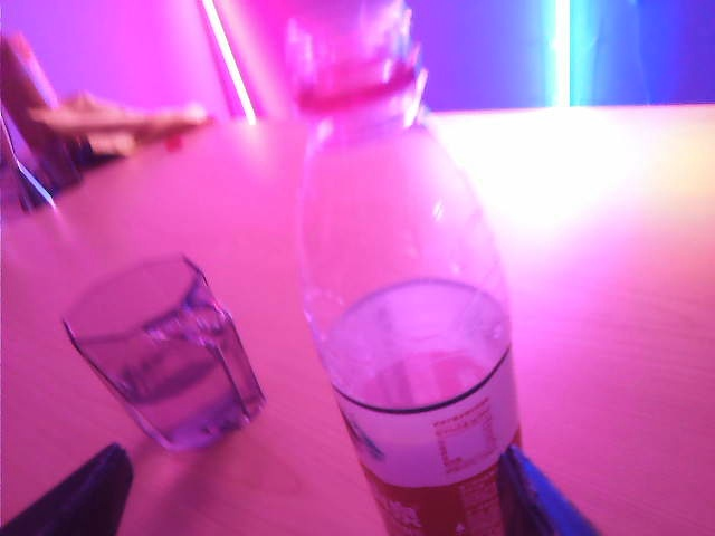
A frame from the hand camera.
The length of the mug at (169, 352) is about 124 mm.
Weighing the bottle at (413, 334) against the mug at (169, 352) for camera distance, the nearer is the bottle.
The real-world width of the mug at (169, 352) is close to 79 mm.
